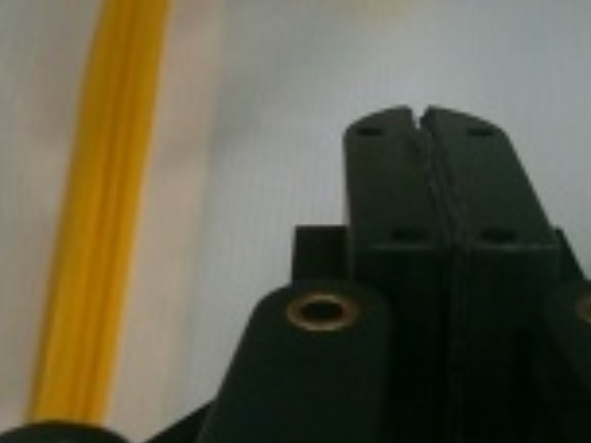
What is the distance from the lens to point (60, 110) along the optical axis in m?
0.16

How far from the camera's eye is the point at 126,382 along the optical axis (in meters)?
0.13

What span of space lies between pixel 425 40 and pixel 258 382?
10.6 cm

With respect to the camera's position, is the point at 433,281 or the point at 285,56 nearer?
the point at 433,281

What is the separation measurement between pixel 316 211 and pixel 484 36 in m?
0.04

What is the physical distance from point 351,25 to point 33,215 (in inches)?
2.63

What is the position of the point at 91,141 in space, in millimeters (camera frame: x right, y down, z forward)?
(-36, -14, 154)

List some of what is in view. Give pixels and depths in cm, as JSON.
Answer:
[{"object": "zipper", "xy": [114, 141], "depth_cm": 15.3}]

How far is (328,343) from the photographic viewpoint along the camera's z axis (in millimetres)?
65

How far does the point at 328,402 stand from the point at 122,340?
0.08 m

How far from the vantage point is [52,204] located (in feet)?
0.49

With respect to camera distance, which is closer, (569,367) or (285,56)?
(569,367)

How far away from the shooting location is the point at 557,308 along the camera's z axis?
0.07 m

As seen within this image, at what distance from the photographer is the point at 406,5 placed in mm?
158

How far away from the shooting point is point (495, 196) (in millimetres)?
80

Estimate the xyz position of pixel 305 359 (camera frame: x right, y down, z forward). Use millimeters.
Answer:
(1, 10, 64)

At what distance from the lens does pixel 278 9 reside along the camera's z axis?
0.16m
